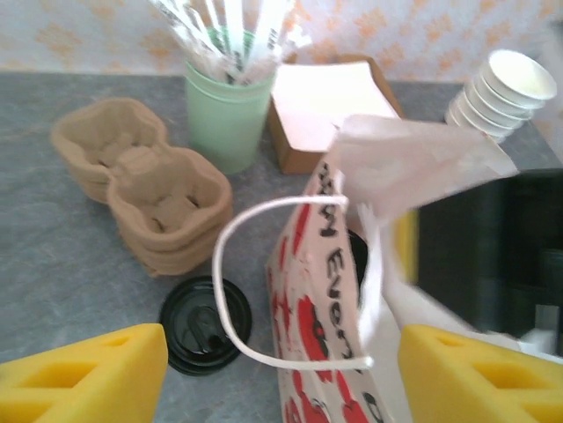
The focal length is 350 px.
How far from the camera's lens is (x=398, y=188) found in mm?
294

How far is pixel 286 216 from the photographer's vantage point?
1.576 feet

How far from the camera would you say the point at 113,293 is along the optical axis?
385mm

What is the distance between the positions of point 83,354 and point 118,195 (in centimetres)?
28.2

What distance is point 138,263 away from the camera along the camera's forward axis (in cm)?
40.6

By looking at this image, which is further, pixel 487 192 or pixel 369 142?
pixel 369 142

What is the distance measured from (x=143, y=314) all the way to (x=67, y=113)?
31.8 cm

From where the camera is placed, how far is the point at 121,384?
0.07 m

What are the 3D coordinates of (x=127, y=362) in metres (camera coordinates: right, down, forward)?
(-0.032, 0.032, 0.072)

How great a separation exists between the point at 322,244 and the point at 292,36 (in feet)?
0.74

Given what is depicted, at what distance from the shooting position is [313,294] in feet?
0.68

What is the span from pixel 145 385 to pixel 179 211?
0.30 m

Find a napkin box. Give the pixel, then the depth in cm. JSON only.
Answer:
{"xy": [321, 106], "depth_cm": 54.8}

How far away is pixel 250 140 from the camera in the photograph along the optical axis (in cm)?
45.7

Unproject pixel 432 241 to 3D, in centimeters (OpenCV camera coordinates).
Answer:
(6.6, 1.2, 14.6)

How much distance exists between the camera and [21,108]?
48.0 centimetres

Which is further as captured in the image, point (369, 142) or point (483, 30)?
point (483, 30)

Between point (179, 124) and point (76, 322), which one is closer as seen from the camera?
point (76, 322)
